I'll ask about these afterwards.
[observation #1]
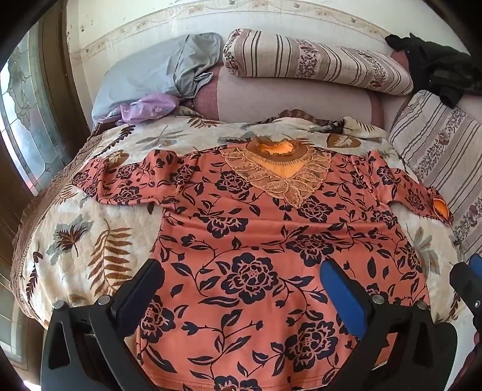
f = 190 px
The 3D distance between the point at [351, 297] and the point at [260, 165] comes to 14.6 in.
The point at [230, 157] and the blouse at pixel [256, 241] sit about 9.0 in from each other.
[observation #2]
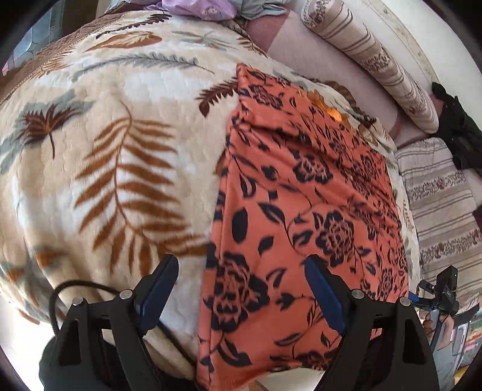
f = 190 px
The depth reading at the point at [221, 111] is 8.8 in.
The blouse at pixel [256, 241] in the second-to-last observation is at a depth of 11.0 in.
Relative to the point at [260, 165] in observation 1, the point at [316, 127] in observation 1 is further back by 5.6 in.
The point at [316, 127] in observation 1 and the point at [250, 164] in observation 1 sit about 12.9 in from each other.
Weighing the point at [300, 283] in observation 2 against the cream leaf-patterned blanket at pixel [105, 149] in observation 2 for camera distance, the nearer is the cream leaf-patterned blanket at pixel [105, 149] in observation 2.
